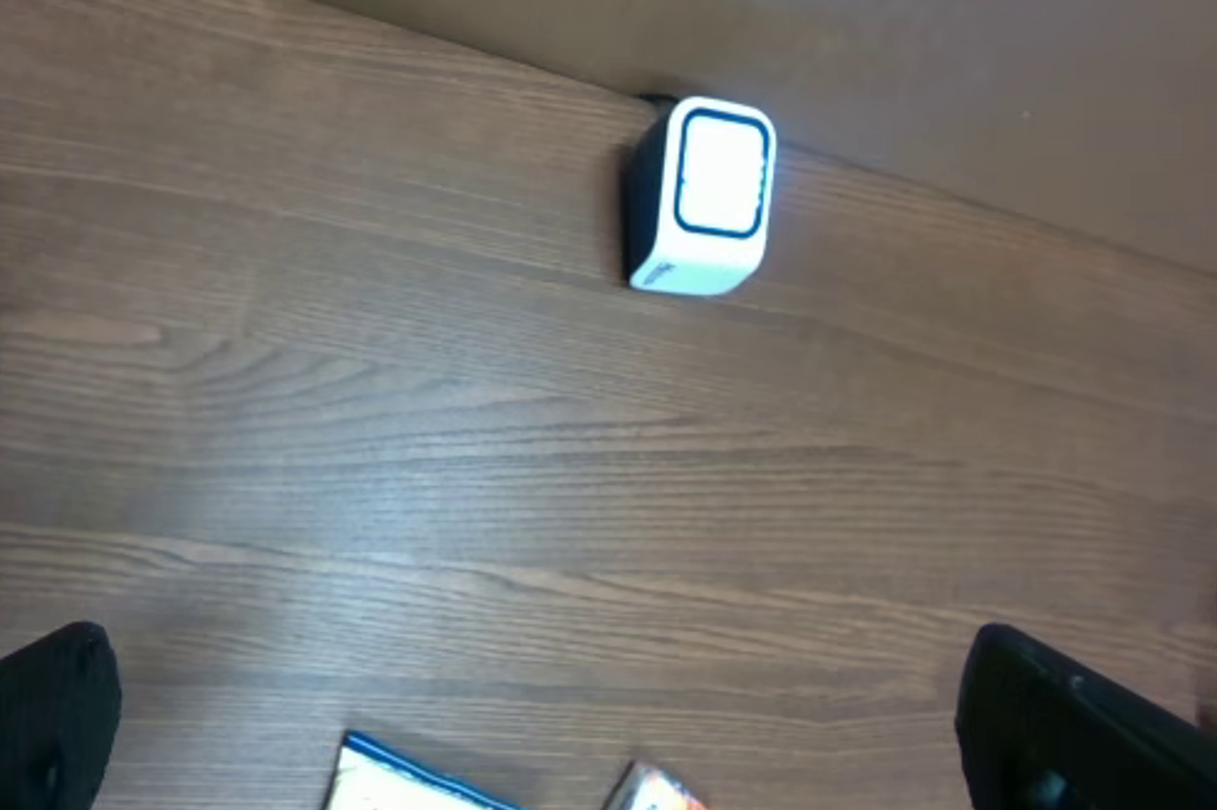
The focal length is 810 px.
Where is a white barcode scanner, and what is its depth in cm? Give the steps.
Location: (700, 172)
Edge pixels: (700, 97), (700, 293)
Apparent size = 293 - 97 = 196 px
Actual size ≈ 13.9 cm
Depth = focal length · actual size / apparent size = 810 · 13.9 / 196 = 57.4 cm
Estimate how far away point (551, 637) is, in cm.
53.0
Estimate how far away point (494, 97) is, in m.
0.597
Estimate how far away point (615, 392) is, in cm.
58.5
